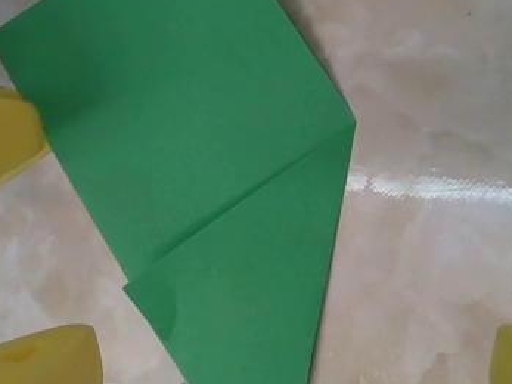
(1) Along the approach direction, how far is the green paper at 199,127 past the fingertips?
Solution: 10.3 cm
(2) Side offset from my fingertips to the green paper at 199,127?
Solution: left: 3.1 cm
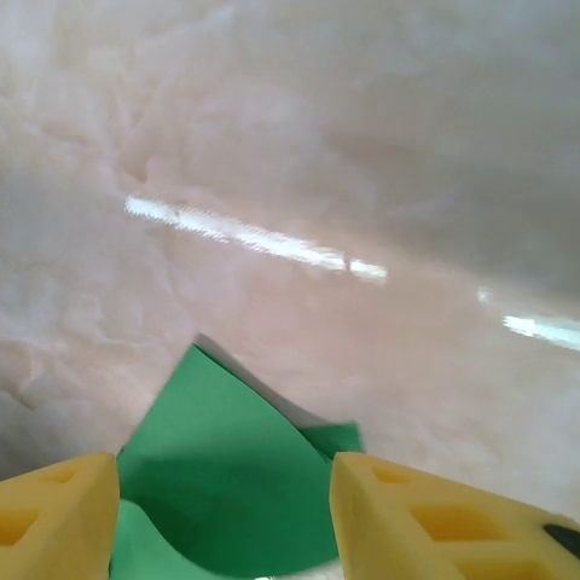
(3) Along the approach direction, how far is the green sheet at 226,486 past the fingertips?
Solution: 5.6 cm
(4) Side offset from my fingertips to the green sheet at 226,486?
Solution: right: 0.1 cm
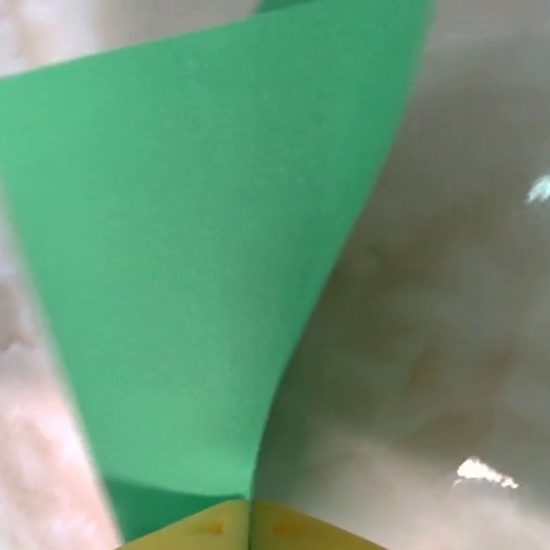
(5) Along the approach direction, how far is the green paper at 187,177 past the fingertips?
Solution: 4.9 cm
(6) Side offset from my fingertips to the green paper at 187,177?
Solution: left: 1.4 cm
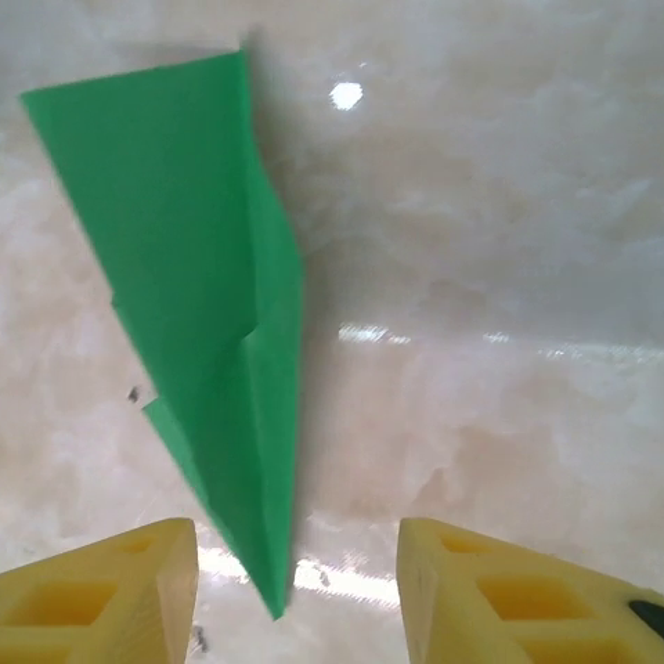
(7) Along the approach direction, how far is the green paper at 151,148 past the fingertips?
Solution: 11.0 cm
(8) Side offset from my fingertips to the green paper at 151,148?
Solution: left: 4.5 cm
